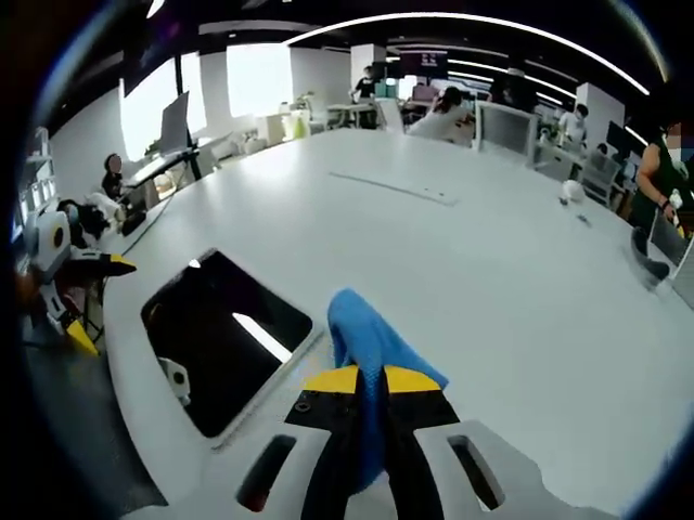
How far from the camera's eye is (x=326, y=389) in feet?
0.27

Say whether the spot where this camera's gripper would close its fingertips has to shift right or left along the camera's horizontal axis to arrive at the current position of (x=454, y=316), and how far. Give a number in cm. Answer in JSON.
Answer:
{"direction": "right", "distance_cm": 8.4}

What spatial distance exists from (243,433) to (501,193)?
2.020 ft

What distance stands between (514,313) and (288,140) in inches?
185.34

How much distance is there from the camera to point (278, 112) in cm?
354.9

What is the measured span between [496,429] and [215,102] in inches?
210.81

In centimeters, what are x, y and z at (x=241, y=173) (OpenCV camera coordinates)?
(-35.3, -27.1, 56.9)

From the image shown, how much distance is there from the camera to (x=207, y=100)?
9.278 feet

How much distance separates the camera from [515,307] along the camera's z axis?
21.8cm

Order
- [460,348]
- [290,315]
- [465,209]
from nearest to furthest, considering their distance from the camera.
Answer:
1. [460,348]
2. [290,315]
3. [465,209]

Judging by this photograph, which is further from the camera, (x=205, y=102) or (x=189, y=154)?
(x=205, y=102)

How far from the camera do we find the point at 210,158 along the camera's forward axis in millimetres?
1615

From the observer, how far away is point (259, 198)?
42.5 centimetres

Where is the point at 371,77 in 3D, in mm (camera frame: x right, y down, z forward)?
(180, -3388, 3085)

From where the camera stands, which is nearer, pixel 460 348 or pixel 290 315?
pixel 460 348

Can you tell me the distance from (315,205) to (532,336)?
1.249 ft

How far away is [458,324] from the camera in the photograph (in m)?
0.21

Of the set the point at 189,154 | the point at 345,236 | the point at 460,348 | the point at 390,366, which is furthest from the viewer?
the point at 189,154

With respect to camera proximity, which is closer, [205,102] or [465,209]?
[465,209]

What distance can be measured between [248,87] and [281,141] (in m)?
1.61

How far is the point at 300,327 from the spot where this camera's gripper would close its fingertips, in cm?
10.2

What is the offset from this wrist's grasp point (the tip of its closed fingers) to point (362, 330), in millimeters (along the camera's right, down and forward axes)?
(-10, -18, 1)

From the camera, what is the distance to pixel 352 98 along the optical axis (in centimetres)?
379.8

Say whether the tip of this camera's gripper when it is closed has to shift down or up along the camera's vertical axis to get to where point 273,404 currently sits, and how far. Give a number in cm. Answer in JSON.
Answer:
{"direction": "down", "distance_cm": 5.9}

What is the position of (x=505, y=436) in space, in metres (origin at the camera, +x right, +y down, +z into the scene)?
(0.119, 0.141, 0.120)

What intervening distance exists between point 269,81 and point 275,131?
143.9 centimetres

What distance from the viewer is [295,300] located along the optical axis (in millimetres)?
234
